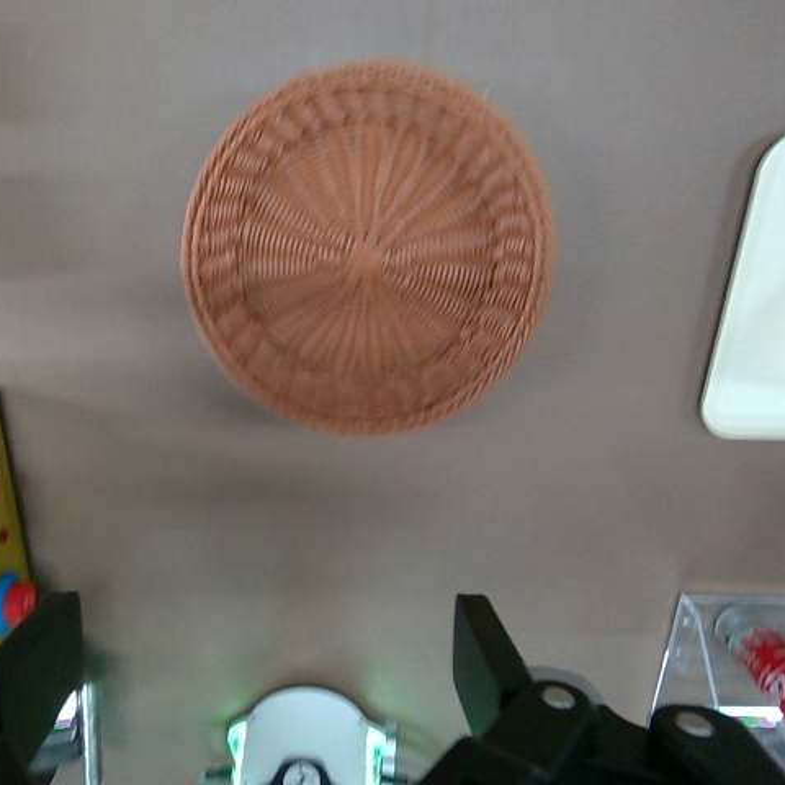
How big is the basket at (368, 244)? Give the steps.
Physical span ≈ 29.0 cm
Edges: (235, 381), (501, 115)
Span in pixels = √((501 - 235)² + (381 - 115)²) = 376 px
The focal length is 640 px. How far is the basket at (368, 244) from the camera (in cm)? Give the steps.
Depth = focal length · physical span / span in pixels = 640 · 29.0 / 376 = 49.4 cm
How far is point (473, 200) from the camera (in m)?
0.519
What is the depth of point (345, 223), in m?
0.534
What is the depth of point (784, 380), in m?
0.575
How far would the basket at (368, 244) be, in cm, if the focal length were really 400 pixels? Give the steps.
Depth = focal length · physical span / span in pixels = 400 · 29.0 / 376 = 30.9 cm
